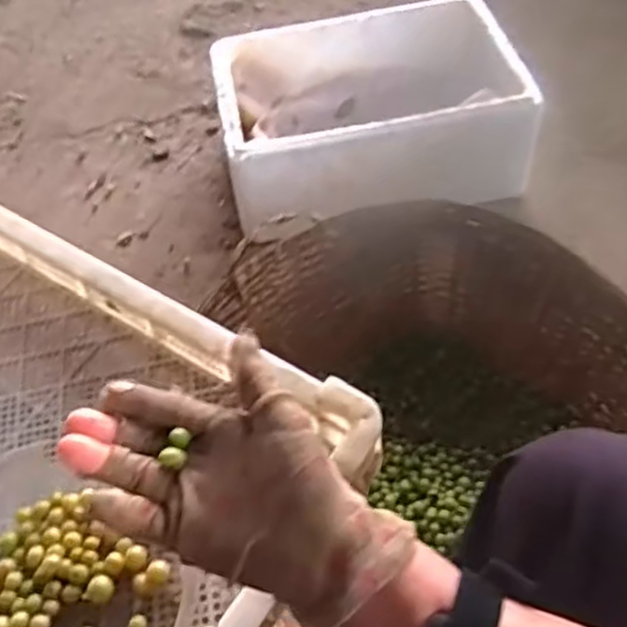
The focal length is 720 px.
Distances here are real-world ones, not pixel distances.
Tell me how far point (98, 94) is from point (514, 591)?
159.4 centimetres

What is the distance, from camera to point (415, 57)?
1466mm

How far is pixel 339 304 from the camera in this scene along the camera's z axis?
102.1 centimetres

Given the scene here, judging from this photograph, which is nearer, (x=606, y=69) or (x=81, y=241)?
(x=81, y=241)

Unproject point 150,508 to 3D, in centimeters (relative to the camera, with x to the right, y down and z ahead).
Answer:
(-8.4, 10.1, 37.0)

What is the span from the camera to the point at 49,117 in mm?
1656

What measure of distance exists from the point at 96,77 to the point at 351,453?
4.796 ft

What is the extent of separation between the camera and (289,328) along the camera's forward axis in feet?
3.300

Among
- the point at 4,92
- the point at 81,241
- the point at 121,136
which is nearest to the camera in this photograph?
the point at 81,241

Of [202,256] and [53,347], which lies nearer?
[53,347]

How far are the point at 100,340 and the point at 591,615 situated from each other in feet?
1.778

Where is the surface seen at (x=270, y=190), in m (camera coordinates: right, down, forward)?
(-0.070, -0.200, 1.174)

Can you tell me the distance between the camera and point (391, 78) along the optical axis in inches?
58.73

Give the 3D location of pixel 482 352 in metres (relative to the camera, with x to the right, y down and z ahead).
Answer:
(0.240, 0.056, 1.044)

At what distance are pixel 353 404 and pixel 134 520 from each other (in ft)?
0.817

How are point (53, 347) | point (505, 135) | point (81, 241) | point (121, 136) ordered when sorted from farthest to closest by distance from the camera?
1. point (121, 136)
2. point (81, 241)
3. point (505, 135)
4. point (53, 347)

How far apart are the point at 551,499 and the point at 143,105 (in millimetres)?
1462

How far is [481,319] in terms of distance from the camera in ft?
3.400

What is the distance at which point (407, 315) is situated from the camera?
41.71 inches

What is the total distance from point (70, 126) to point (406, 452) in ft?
3.762

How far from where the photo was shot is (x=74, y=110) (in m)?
1.653

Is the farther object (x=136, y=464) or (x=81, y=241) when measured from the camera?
(x=81, y=241)

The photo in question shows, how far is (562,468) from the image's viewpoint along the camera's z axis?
390 mm
